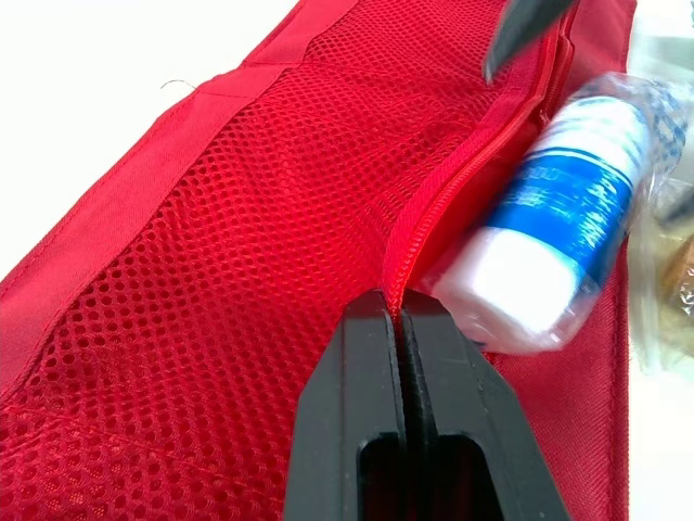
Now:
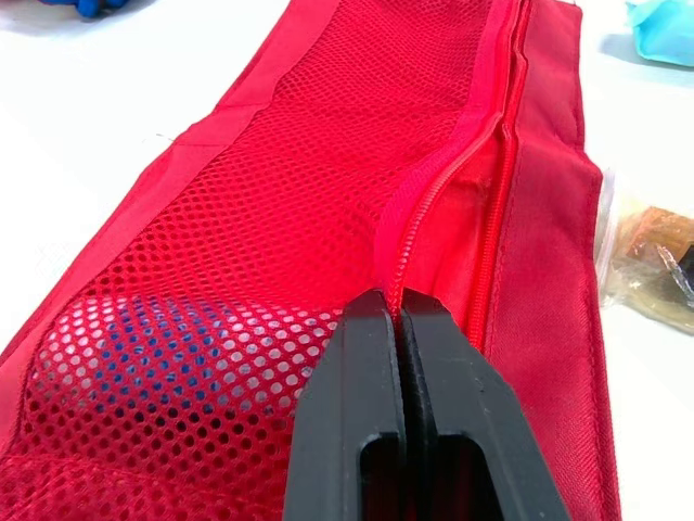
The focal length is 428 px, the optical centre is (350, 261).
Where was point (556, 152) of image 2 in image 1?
hidden
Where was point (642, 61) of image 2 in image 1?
out of view
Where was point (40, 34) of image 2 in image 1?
out of view
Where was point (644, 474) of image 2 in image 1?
out of view
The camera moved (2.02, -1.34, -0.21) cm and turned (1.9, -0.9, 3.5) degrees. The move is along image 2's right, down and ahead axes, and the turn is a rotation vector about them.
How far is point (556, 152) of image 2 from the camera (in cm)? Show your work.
Same point in image 1: hidden, so can't triangulate
Depth by eye ≈ 16.5 cm
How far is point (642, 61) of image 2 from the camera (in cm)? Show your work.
Same point in image 1: out of view, so can't triangulate
Depth by eye ≈ 23.8 cm
